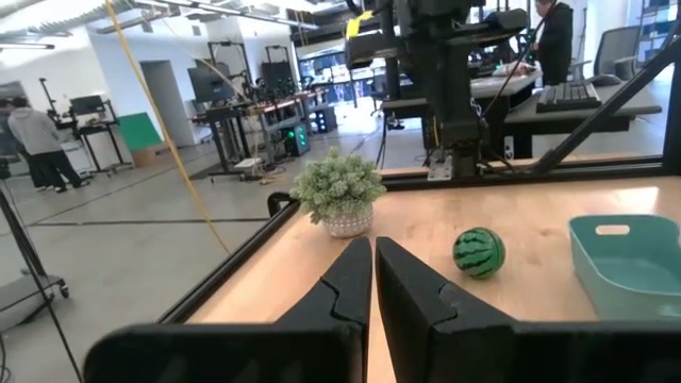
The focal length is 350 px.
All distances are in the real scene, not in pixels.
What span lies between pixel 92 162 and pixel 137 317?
4808mm

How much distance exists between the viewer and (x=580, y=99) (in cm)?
94.8

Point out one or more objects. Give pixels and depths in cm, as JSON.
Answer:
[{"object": "fuzzy pale-green potted plant", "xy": [338, 192], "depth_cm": 53.4}]

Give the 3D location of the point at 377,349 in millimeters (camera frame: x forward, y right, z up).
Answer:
(354, 35, -160)

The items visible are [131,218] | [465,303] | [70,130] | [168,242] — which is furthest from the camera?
[70,130]

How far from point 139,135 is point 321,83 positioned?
324.0 centimetres

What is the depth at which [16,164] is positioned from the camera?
4801 mm

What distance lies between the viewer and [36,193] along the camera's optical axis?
17.287 ft

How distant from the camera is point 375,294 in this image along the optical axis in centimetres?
43.2

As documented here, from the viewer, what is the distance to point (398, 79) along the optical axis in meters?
1.244

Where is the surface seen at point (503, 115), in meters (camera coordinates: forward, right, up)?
(1.054, 0.494, 0.244)

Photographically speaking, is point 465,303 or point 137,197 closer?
point 465,303

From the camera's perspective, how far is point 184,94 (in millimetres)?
5809

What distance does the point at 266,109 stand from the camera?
15.296 ft

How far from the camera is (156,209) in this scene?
3846 mm

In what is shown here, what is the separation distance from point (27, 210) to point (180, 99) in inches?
104.95

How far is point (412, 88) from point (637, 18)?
4.202 metres

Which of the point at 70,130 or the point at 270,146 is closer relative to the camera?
the point at 270,146
